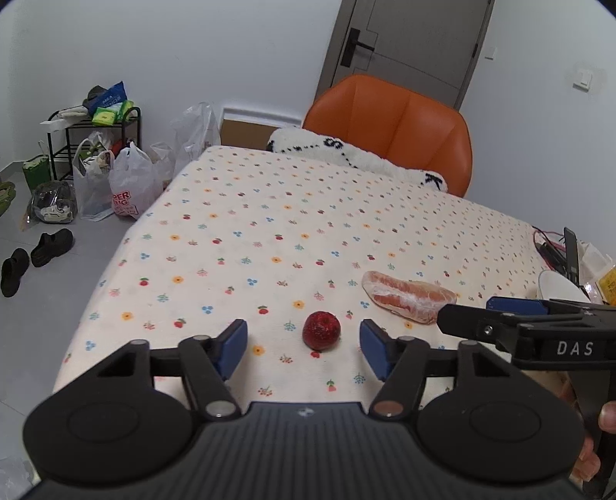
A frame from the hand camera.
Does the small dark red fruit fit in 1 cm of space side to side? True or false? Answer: false
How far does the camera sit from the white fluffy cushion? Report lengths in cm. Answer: approx. 67.6 cm
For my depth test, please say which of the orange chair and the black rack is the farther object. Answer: the black rack
